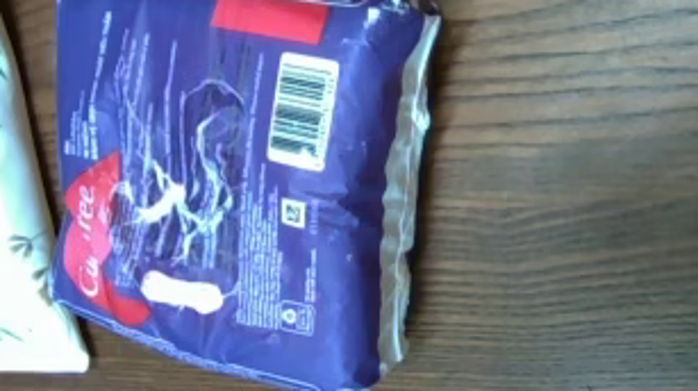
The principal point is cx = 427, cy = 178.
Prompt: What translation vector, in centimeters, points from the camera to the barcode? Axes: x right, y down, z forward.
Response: [-3.6, -2.5, 21.8]

